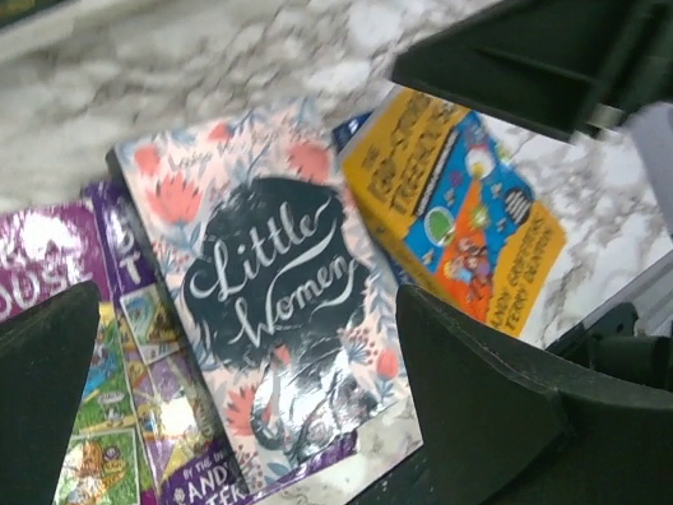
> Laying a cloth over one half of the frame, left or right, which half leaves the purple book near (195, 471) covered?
left
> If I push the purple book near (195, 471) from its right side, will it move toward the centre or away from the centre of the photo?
away from the centre
